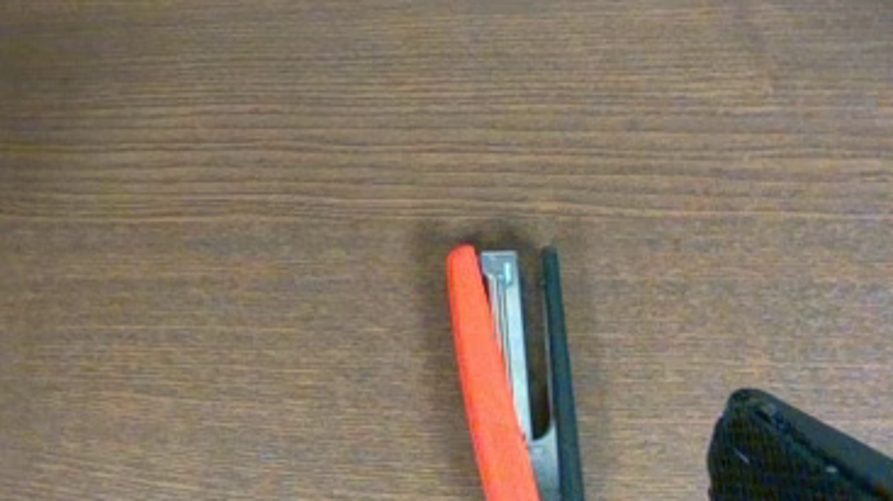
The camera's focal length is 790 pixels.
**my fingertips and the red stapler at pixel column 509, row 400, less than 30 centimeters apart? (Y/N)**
Y

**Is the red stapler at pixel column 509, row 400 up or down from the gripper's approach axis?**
down

